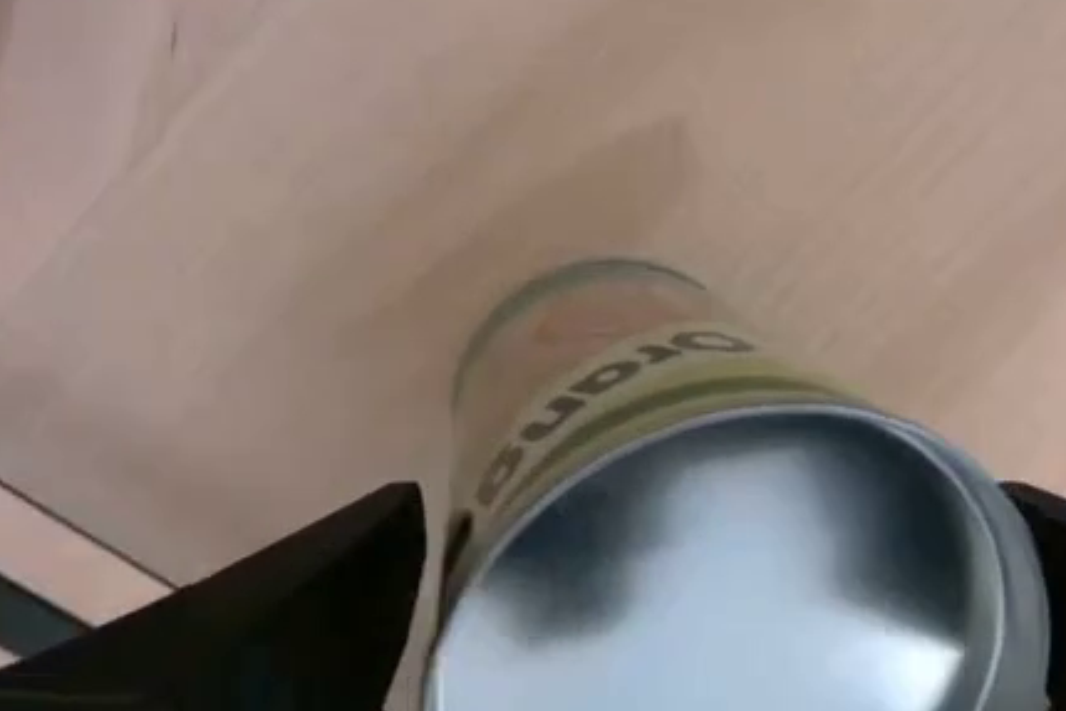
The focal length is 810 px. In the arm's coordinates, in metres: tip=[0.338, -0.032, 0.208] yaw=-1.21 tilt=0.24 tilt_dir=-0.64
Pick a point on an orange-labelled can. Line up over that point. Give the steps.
Orange-labelled can: at (725, 593)
Where the gripper would land: (719, 510)
Error right in the picture: about -0.004 m
Error up in the picture: about -0.004 m
Picture right, in the arm's axes = (cos(yaw), sin(yaw)) = (cos(-1.21), sin(-1.21)) = (0.353, -0.936)
Picture up, in the arm's axes = (-sin(yaw), cos(yaw)) = (0.936, 0.353)
Move = error right * picture right + error up * picture up = -0.004 * (0.353, -0.936) + (-0.004) * (0.936, 0.353) = (-0.005, 0.002) m
New position = tip + move = (0.338, -0.032) + (-0.005, 0.002) = (0.333, -0.030) m
Length of the move = sqrt((-0.005)^2 + 0.002^2) = 0.005 m
Lined up to begin with (within 0.02 m)? 0.005 < 0.02, so yes
